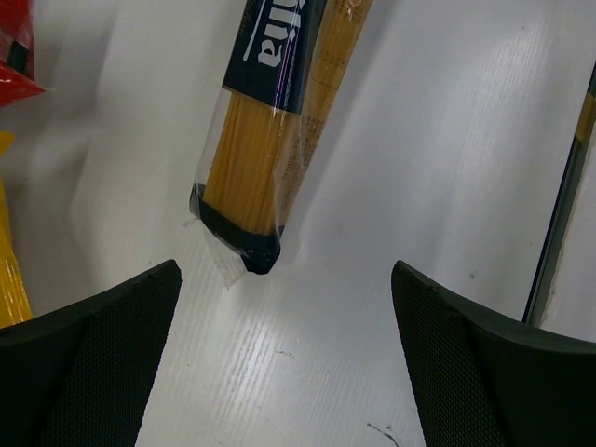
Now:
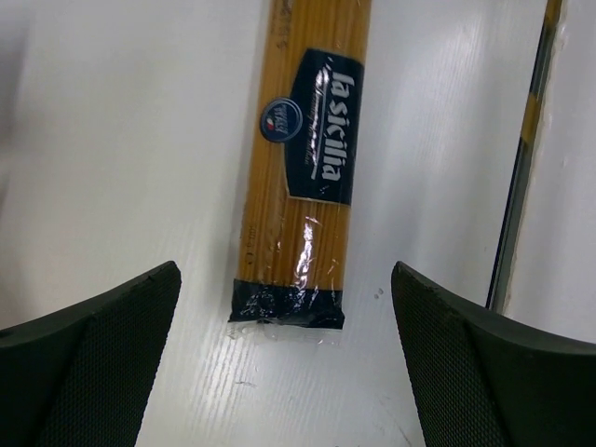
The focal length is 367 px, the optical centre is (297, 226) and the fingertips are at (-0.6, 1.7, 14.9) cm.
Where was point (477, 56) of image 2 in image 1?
[535, 52]
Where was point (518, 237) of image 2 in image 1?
[566, 233]
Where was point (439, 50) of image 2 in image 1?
[495, 48]
